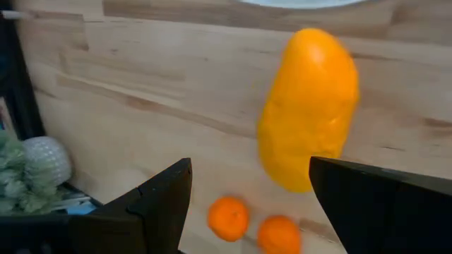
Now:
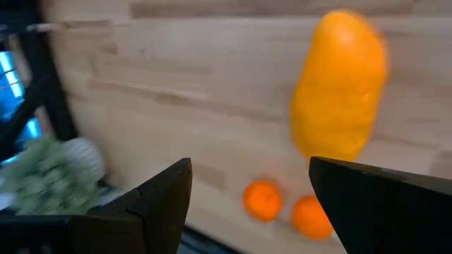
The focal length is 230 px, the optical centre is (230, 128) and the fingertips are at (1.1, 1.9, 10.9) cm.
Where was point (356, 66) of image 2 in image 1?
[325, 88]
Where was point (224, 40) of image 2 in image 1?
[198, 47]
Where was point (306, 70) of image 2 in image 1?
[273, 88]
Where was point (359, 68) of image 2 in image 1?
[328, 91]
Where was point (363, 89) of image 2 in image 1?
[332, 112]
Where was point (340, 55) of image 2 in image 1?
[309, 75]
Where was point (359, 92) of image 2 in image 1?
[328, 114]
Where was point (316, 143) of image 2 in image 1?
[281, 164]
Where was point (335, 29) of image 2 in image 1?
[307, 48]
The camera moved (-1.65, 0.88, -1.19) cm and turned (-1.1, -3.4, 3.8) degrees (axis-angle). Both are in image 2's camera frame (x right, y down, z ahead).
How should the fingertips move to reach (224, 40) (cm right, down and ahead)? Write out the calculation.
Same point in image 1: (198, 47)
Lens distortion: small
Without the rotation = (198, 47) rotated by (1.1, 3.4, -3.8) degrees = (206, 44)
Parallax in x = 206 - 224 = -18 px
Pixels from centre = 206 - 230 = -24 px
Depth = (focal length * move right - pixels from centre * move ahead) / parallax = (230 * (-1.65) - (-24) * (-1.19)) / (-18) = (-379.5 - 28.56) / (-18) = -408.06 / (-18) = 22.7 cm
Right of the camera = (x - centre x) * depth / focal length = (224 - 230) * 22.7 / 230 = -0.6 cm
Down from the camera = (y - centre y) * depth / focal length = (40 - 128) * 22.7 / 230 = -8.7 cm
From the fingertips = (right, down, depth) - fingertips = (-0.6, -8.7, 22.7) - (1.1, 1.9, 10.9) = (-1.7, -10.6, 11.8) cm
Would closing now pinch that exact spot? no
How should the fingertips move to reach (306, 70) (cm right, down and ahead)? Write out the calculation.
Same point in image 1: (273, 88)
Lens distortion: small
Without the rotation = (273, 88) rotated by (1.1, 3.4, -3.8) degrees = (285, 80)
Parallax in x = 285 - 306 = -21 px
Pixels from centre = 285 - 230 = 55 px
Depth = (focal length * move right - pixels from centre * move ahead) / parallax = (230 * (-1.65) - 55 * (-1.19)) / (-21) = (-379.5 - (-65.45)) / (-21) = -314.05 / (-21) = 15.0 cm
Right of the camera = (x - centre x) * depth / focal length = (306 - 230) * 15.0 / 230 = 5.0 cm
Down from the camera = (y - centre y) * depth / focal length = (70 - 128) * 15.0 / 230 = -3.8 cm
From the fingertips = (right, down, depth) - fingertips = (5.0, -3.8, 15.0) - (1.1, 1.9, 10.9) = (3.9, -5.7, 4.1) cm
Would closing now pinch that exact spot? no
